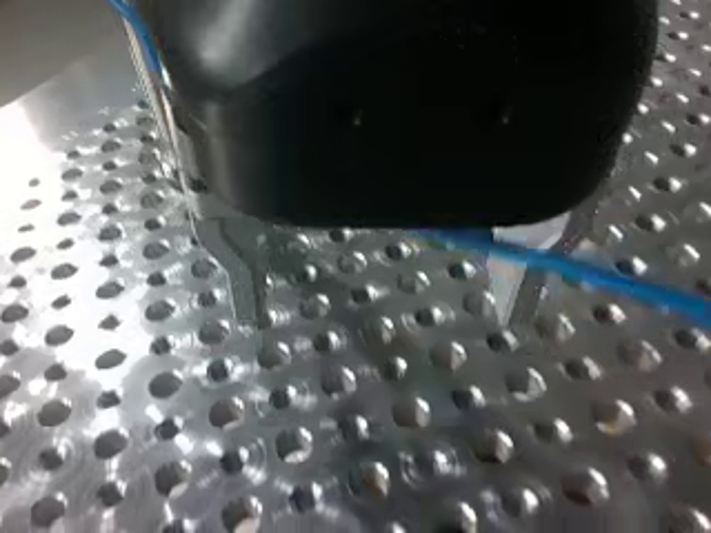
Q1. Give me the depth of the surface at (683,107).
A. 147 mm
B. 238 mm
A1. B. 238 mm

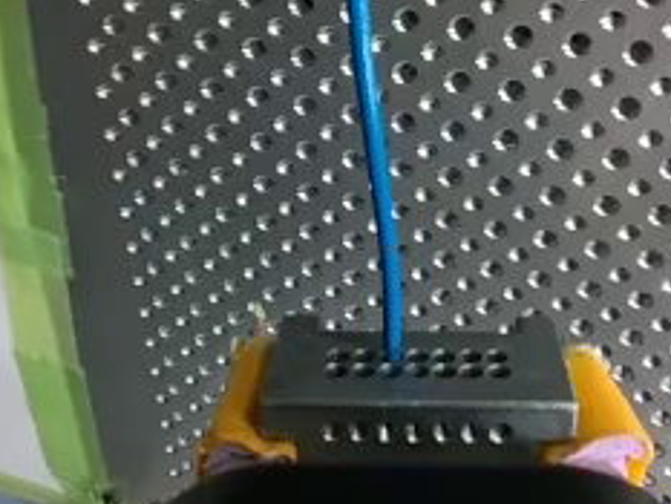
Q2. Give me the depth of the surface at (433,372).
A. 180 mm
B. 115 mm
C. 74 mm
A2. B. 115 mm

